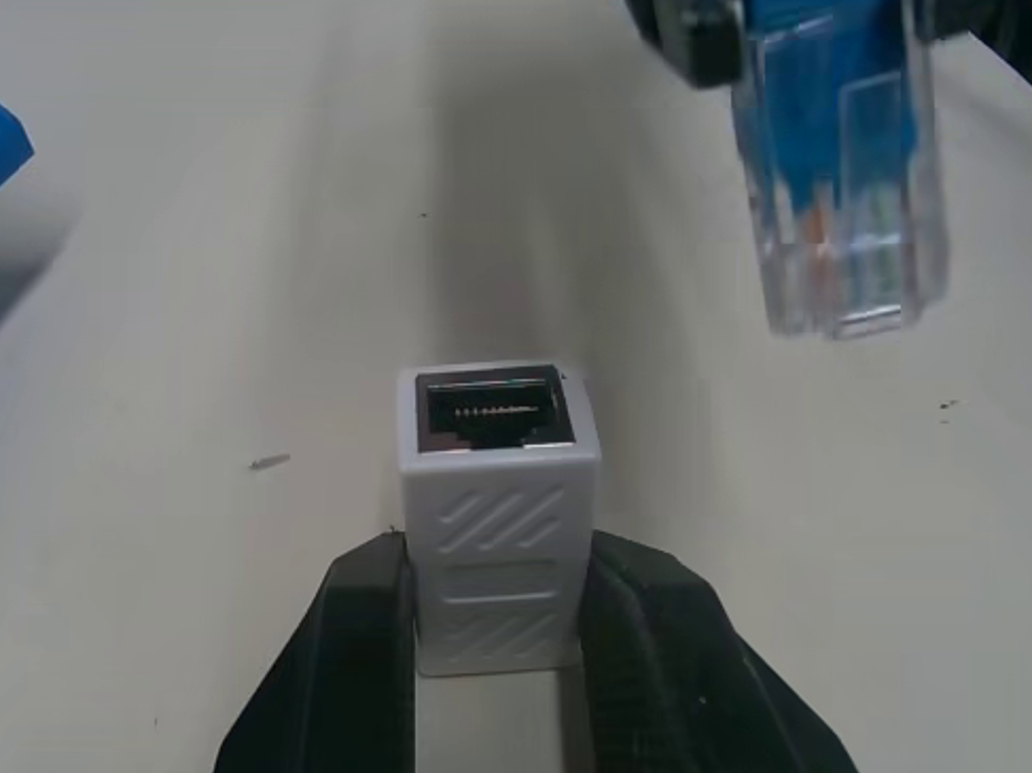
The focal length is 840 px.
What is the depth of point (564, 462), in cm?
8.4
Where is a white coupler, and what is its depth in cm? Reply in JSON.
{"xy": [490, 513], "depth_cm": 8.7}
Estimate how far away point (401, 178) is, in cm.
19.1
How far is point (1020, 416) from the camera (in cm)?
12.3
